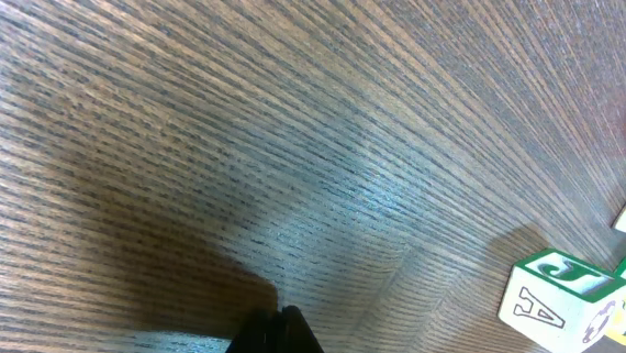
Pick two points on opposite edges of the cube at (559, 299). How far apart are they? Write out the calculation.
Physical size: about 4.1 cm
Edge pixels: (540, 343), (578, 258)
Size in pixels = sqrt((578 - 540)^2 + (343 - 258)^2) = 93 px
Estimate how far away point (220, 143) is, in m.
0.07
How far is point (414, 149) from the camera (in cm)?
10.0
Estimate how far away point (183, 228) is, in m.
0.08
